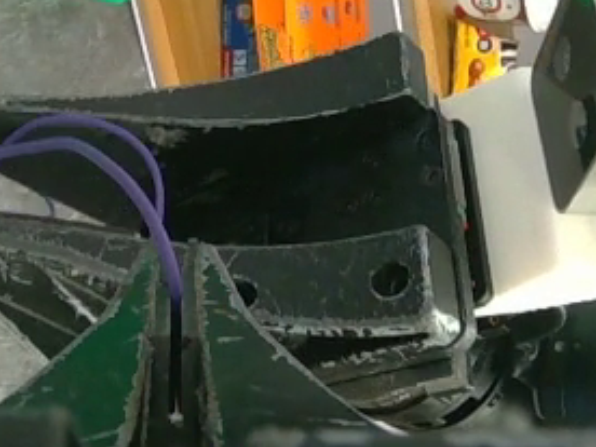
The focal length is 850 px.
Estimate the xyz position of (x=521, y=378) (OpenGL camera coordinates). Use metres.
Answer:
(0.062, -0.043, -0.252)

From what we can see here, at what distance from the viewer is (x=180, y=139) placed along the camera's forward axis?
0.659 feet

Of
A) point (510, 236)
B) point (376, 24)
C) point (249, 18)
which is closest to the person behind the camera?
point (510, 236)

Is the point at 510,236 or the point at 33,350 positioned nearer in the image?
the point at 510,236

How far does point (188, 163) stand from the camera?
20.6cm

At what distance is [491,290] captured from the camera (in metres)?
0.198

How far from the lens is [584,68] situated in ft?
0.584

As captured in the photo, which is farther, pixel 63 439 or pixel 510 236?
pixel 510 236

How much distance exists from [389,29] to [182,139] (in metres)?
0.677

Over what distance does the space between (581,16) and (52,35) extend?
0.521m

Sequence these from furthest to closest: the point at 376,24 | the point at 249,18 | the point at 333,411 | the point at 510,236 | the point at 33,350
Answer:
the point at 376,24 > the point at 249,18 > the point at 33,350 > the point at 510,236 > the point at 333,411

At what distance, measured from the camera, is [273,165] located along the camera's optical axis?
20.9 cm

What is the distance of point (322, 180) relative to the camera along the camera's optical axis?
208 millimetres

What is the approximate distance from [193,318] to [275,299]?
0.255 ft

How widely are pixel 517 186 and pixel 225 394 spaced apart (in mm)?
134

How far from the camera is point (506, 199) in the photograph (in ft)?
0.663

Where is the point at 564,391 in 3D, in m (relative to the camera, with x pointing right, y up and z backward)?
(0.069, -0.044, -0.237)

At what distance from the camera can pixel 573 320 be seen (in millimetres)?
241

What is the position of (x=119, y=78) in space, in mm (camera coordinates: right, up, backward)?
(-151, 122, -697)

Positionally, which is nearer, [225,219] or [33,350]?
[225,219]

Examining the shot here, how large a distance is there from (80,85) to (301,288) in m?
0.522

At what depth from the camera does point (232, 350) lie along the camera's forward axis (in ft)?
0.311

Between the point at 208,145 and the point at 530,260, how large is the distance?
0.252 feet
